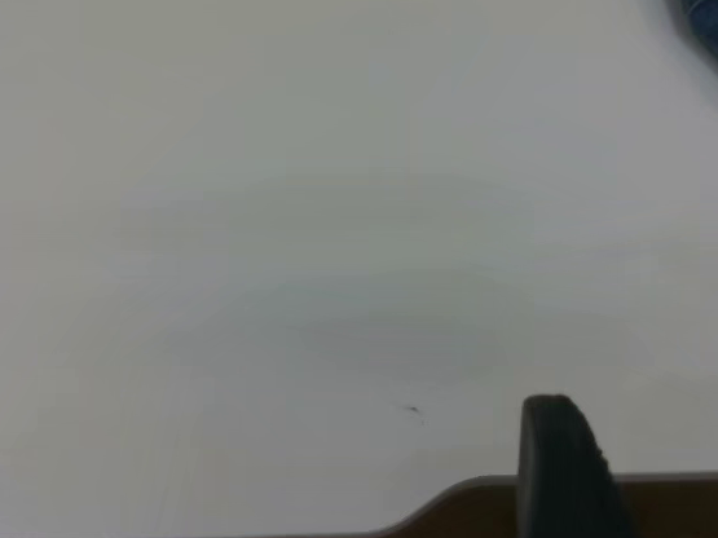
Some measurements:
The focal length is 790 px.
**Question:** From point x=238, y=89, how far is point x=423, y=190? Give it in metres.
**Answer:** 0.135

**Question:** I need the actual distance from point x=258, y=294 to point x=445, y=142, not the on-screen one. Give it in metres.
**Answer:** 0.145

**Question:** What's the as-the-crow-flies distance from point x=17, y=507 to point x=188, y=239? Give it in metres.
**Answer:** 0.163

